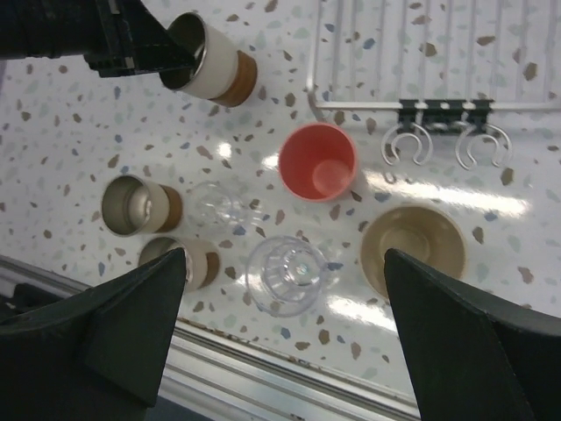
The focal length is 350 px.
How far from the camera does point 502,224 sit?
1.241ft

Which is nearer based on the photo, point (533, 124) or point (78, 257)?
point (533, 124)

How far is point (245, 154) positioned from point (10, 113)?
0.46 m

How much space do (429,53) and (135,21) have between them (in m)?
0.33

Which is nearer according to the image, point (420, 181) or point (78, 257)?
point (420, 181)

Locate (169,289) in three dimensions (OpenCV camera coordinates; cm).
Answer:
(-4.5, 2.8, 13.2)

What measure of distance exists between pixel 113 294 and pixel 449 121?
1.143ft

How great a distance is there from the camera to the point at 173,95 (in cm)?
50.5

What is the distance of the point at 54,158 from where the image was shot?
564 mm

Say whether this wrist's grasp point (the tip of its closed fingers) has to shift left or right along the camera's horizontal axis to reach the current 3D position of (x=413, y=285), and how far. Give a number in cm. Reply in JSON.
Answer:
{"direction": "right", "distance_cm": 4.3}

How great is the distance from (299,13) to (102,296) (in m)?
0.47

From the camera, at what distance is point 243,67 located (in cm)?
37.7

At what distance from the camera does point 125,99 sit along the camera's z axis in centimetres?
52.8

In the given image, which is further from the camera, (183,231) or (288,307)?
(183,231)

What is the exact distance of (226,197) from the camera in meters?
0.47

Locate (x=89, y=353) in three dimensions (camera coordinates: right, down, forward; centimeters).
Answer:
(-4.7, 3.2, 8.1)

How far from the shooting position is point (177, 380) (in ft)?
1.56

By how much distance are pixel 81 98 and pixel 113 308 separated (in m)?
0.59

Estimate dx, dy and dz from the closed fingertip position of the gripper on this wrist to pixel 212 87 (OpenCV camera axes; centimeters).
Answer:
(-7.6, -15.1, 20.6)

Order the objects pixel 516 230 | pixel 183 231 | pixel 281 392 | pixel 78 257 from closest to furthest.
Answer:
1. pixel 516 230
2. pixel 281 392
3. pixel 183 231
4. pixel 78 257

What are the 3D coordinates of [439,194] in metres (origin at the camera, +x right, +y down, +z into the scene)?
(0.176, -0.025, 0.398)

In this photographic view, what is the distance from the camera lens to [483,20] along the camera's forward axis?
15.46 inches

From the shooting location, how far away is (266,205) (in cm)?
45.6

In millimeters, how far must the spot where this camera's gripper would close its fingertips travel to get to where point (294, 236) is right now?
294

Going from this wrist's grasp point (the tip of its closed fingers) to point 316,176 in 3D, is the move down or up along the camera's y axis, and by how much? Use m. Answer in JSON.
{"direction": "up", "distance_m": 0.067}

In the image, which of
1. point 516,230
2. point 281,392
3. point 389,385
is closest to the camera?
point 516,230

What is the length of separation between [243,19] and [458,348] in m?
0.51
